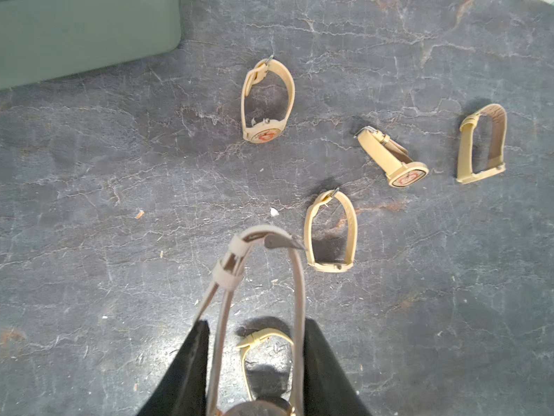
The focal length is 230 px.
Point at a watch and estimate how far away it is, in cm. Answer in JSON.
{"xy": [404, 171], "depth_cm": 22.9}
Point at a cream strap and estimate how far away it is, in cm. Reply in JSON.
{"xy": [330, 267], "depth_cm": 21.4}
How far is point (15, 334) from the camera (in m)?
0.199
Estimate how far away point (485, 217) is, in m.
0.278
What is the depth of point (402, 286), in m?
0.260
